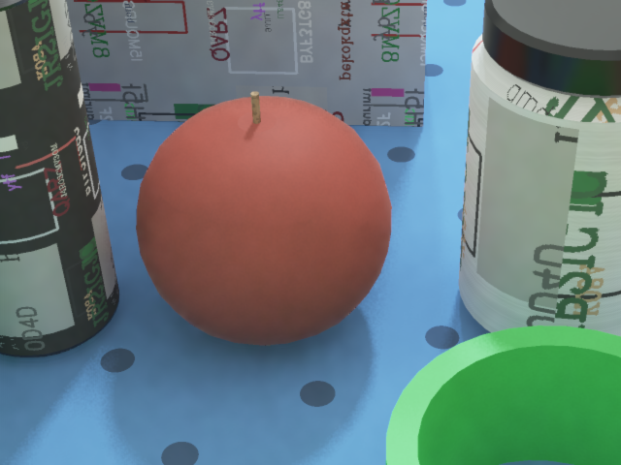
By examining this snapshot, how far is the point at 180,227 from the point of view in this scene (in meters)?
0.349

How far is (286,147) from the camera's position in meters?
0.350

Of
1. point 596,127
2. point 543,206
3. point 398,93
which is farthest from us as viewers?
point 398,93

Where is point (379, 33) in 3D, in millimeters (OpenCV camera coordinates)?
(28, -80, 467)

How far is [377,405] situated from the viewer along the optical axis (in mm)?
369

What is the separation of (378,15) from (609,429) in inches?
7.95

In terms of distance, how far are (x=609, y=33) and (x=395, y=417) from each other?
120 mm

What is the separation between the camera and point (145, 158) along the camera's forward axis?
0.482 m

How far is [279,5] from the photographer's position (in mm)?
463

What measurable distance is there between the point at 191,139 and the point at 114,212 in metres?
0.104

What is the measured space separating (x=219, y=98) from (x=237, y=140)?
0.144 meters

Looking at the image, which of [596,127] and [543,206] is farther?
[543,206]

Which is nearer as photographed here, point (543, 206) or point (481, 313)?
point (543, 206)

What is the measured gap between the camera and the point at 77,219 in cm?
36.4

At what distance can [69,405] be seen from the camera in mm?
373

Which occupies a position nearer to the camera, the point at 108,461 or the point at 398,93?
the point at 108,461

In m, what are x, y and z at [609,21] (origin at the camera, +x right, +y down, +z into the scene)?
(0.083, -0.059, 0.322)

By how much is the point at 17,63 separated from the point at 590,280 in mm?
181

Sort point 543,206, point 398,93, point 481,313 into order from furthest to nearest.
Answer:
1. point 398,93
2. point 481,313
3. point 543,206

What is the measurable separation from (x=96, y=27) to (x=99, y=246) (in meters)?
0.133

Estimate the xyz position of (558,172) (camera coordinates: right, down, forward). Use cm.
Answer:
(7.1, -1.7, 33.2)

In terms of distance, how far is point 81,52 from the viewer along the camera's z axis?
48.5cm

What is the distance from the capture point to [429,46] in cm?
54.8
